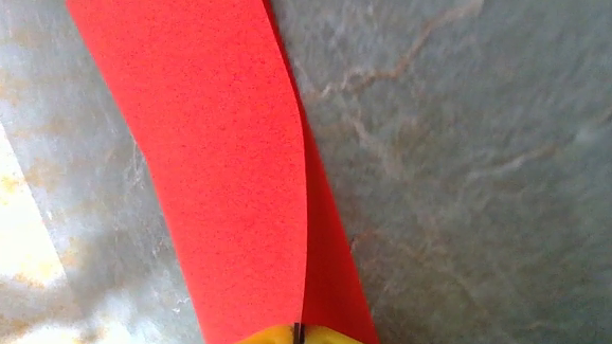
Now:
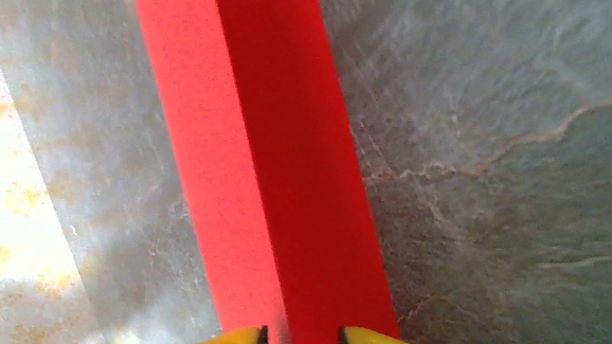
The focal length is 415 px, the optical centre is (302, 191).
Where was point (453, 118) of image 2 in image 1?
[369, 9]
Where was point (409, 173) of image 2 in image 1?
[331, 87]
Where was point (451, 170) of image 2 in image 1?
[372, 76]
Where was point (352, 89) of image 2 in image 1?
out of view
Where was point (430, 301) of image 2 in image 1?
[363, 238]
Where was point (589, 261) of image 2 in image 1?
[519, 161]
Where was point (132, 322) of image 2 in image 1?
[108, 305]
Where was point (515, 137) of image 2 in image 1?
[433, 18]
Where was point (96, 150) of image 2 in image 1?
[57, 124]
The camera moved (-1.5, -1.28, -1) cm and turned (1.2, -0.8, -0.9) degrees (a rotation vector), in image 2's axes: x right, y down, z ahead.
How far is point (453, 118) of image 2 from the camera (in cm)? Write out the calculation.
Match in image 1: (369, 9)
Lens distortion: small
With the camera's turn undone = (369, 9) rotated by (-1.2, 0.8, 0.9) degrees = (377, 20)
Disparity in y = 20 - 118 = -98 px
Pixels from centre = 20 - 191 = -171 px
Depth = (focal length · move down - pixels from centre · move ahead) / disparity = (415 · (-1.28) - (-171) · (-1)) / (-98) = (-531.2 - 171) / (-98) = -702.2 / (-98) = 7.2 cm
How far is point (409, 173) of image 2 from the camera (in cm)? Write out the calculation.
Match in image 1: (331, 87)
Lens distortion: small
With the camera's turn undone = (331, 87) rotated by (-1.2, 0.8, 0.9) degrees = (338, 97)
Disparity in y = 97 - 173 = -76 px
Pixels from centre = 97 - 191 = -94 px
Depth = (focal length · move down - pixels from centre · move ahead) / disparity = (415 · (-1.28) - (-94) · (-1)) / (-76) = (-531.2 - 94) / (-76) = -625.2 / (-76) = 8.2 cm
